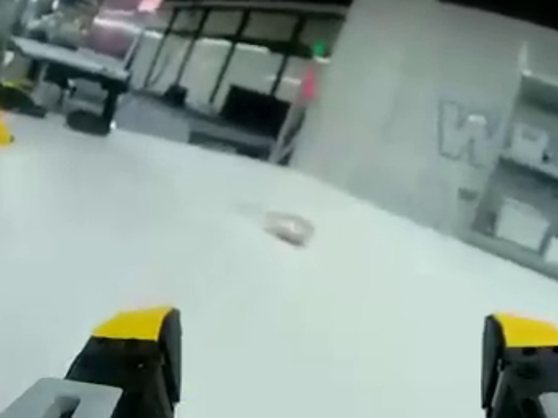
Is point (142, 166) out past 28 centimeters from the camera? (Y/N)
Y.
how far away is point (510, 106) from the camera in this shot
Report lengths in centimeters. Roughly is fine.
174
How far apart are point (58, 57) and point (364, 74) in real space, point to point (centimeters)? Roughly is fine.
269
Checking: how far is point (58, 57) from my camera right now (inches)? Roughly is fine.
20
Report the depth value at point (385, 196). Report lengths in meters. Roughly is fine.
2.80
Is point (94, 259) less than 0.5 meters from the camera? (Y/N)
Y.
